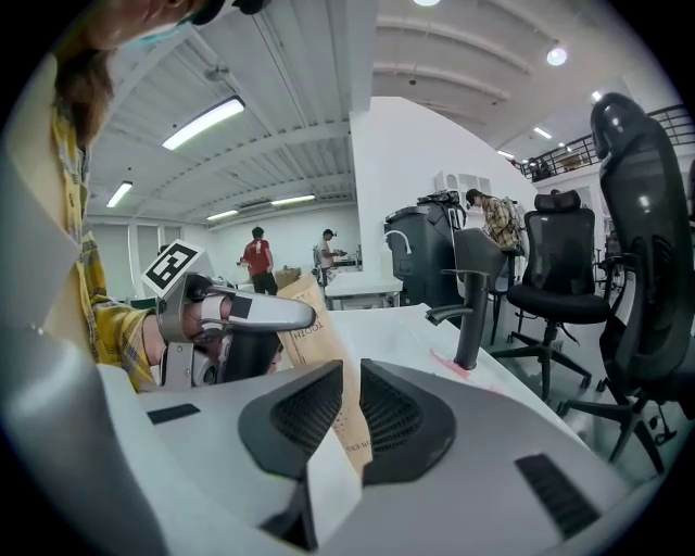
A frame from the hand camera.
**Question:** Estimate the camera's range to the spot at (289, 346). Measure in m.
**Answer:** Approximately 0.151 m.

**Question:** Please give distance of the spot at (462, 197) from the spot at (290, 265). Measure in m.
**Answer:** Approximately 4.571 m.

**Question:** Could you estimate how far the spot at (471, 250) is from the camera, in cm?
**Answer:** Approximately 94.3 cm.

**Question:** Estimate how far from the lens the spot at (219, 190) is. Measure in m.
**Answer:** Approximately 3.153 m.

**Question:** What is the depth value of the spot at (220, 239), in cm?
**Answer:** Approximately 466.1 cm.

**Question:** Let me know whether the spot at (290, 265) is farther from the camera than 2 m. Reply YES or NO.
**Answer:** YES.

